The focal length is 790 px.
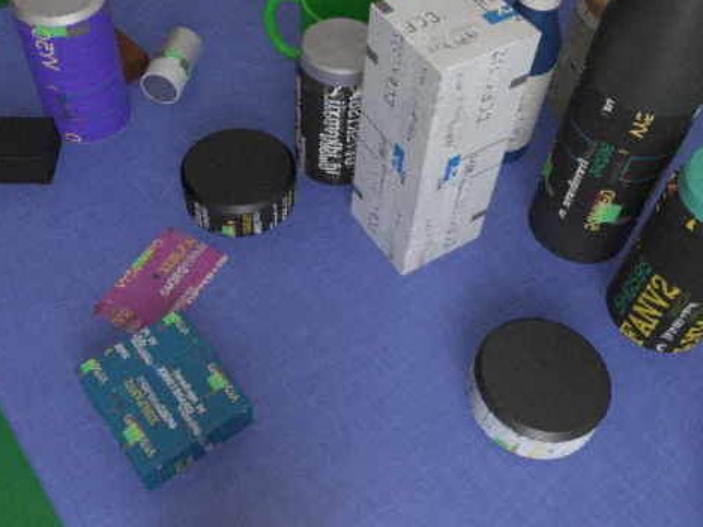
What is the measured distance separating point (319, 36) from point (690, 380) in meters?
0.340

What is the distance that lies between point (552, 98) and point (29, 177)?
42.6 centimetres

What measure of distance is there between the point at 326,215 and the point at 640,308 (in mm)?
231

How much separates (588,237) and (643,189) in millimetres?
56

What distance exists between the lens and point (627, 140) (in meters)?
0.479

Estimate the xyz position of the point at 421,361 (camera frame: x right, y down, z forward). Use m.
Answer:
(0.046, 0.065, 0.528)

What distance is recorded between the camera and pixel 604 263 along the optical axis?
58.4 centimetres

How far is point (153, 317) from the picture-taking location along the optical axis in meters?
0.533

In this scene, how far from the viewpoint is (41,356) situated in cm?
51.2

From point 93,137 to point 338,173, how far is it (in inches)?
7.72

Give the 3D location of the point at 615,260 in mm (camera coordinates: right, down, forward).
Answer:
(195, -2, 586)

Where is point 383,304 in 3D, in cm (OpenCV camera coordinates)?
(2.3, 2.8, 55.2)

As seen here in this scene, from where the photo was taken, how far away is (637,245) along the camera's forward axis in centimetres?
50.6

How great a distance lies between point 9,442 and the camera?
1.367 metres

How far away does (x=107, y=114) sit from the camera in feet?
1.978

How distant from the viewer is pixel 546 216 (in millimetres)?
570

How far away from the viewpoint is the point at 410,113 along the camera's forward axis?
17.97 inches
